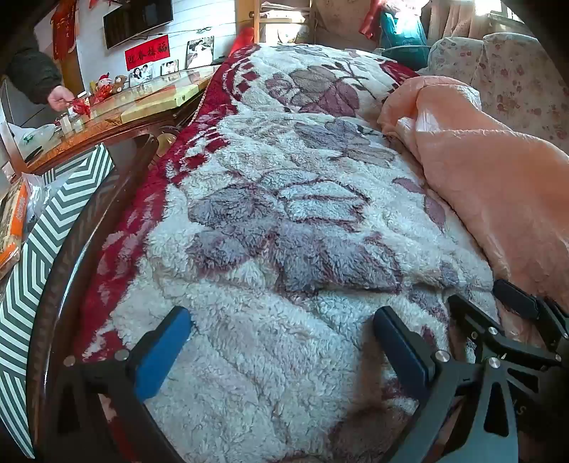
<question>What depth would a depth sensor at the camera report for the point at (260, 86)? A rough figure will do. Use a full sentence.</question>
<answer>From where the picture was taken, the point at (260, 86) is about 32 centimeters away.</answer>
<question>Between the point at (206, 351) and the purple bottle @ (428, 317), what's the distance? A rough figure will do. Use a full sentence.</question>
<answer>There isn't a purple bottle in this view.</answer>
